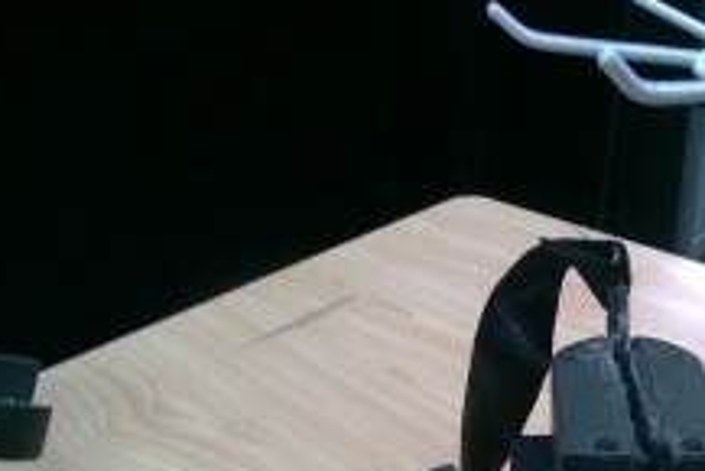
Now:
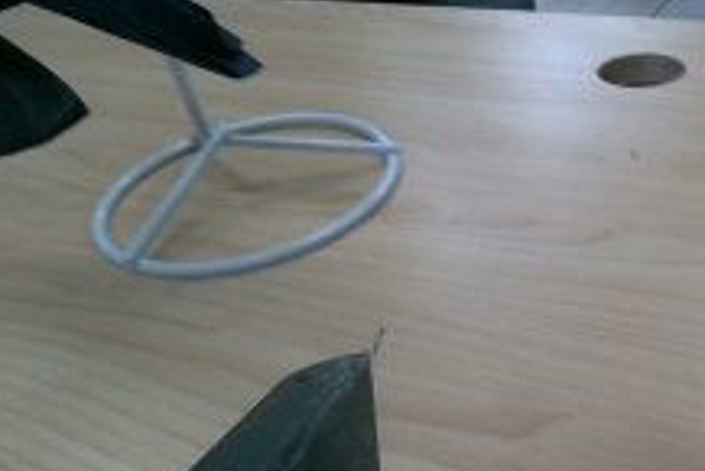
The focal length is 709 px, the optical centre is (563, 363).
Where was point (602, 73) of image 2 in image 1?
out of view
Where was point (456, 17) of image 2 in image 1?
out of view
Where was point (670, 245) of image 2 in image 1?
out of view
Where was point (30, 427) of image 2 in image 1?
out of view
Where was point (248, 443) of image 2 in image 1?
on the gripper
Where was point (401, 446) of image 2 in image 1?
out of view
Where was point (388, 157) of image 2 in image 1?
out of view
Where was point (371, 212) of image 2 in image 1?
out of view
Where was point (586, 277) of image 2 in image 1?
out of view
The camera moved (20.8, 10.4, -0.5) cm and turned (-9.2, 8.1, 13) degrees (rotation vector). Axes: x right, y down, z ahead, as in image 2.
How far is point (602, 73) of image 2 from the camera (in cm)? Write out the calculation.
In image 1: out of view, so can't triangulate
Depth by eye ≈ 39.9 cm
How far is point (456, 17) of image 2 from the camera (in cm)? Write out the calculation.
In image 1: out of view, so can't triangulate
Depth by eye ≈ 48.3 cm
